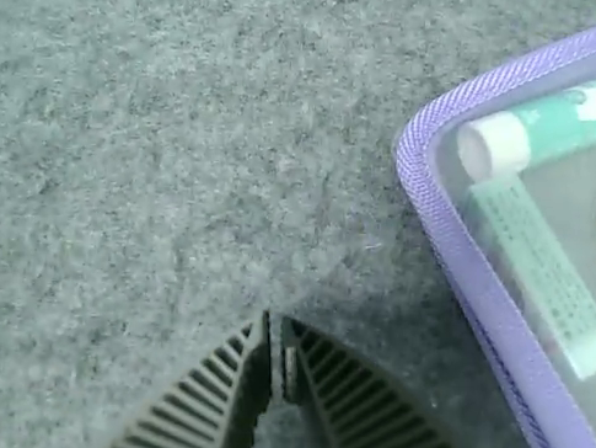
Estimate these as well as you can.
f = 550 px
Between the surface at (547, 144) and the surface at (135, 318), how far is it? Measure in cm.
12.6 centimeters
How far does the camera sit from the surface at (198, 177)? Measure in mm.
183 millimeters
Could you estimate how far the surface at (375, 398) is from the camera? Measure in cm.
9.8 centimeters
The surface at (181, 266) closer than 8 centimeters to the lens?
No
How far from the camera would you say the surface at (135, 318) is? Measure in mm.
163 millimeters
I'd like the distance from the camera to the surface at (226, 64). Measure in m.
0.202 meters
